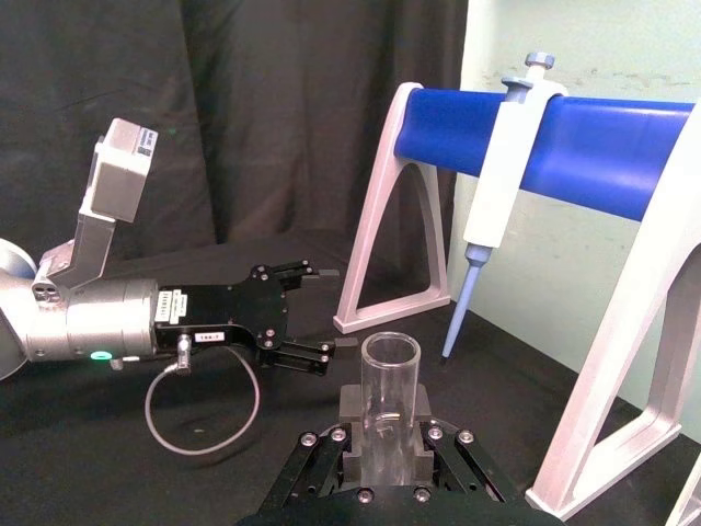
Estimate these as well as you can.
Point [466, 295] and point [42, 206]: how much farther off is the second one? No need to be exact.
~0.26 metres

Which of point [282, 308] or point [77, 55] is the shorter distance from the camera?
Point [282, 308]

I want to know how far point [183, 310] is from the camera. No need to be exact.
~0.32 metres

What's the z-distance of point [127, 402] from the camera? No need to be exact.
~0.40 metres

